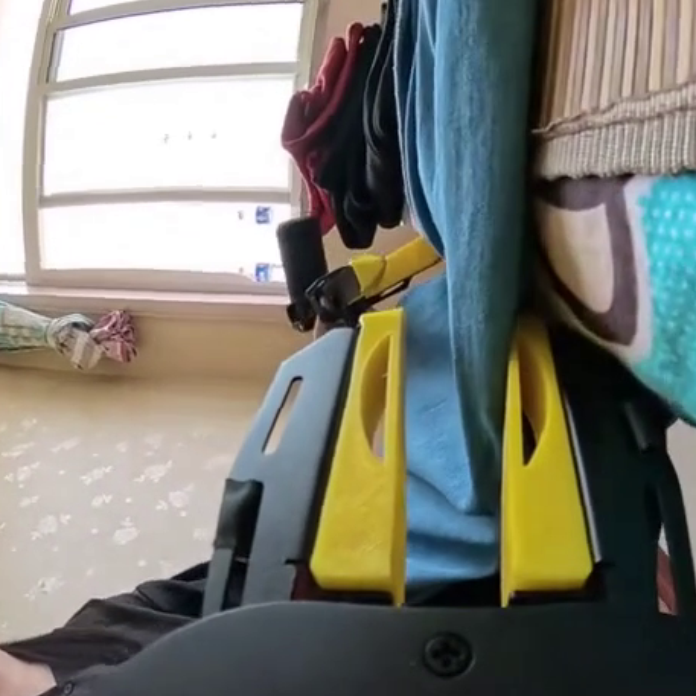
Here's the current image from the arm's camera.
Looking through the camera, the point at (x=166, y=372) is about 5.9 feet away.
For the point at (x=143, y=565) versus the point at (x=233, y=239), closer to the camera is the point at (x=143, y=565).
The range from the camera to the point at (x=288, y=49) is 4.9 feet.
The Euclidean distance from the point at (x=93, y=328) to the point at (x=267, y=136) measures 3.5 feet.
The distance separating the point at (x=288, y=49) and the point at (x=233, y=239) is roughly 2.7 feet.
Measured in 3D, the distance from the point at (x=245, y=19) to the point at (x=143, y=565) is 6.3 feet.
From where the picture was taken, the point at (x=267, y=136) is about 5.3 feet away.
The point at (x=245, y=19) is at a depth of 4.8 feet.
